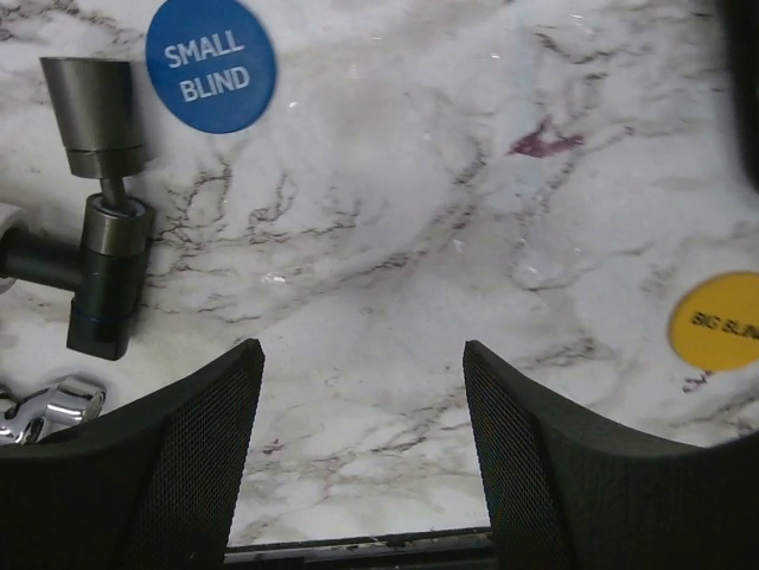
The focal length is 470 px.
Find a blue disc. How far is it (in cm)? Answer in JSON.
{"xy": [212, 64], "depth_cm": 17.4}
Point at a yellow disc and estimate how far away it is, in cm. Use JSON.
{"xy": [715, 321], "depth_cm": 19.9}
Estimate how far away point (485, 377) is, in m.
0.120
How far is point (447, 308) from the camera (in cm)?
21.0
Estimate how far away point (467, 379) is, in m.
0.145
